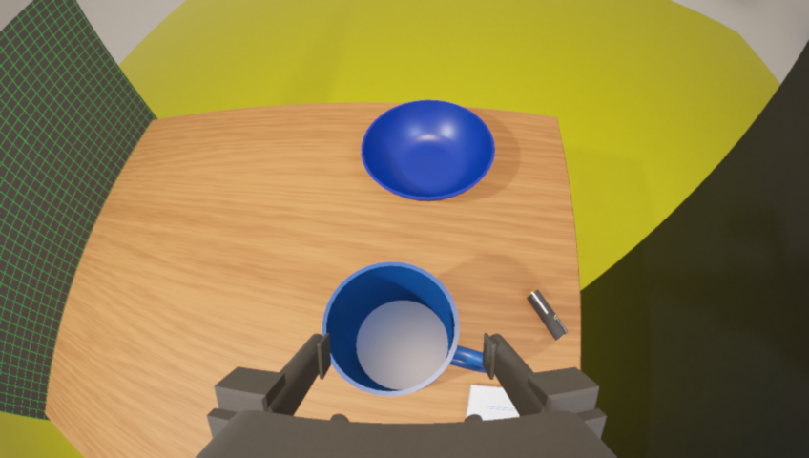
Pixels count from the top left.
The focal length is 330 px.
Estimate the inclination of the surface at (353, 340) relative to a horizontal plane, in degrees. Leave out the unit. 88
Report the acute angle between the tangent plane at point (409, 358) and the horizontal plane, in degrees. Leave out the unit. 0
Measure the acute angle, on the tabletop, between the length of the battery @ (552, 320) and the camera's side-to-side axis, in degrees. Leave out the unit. 61
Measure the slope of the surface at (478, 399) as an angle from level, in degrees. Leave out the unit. 0
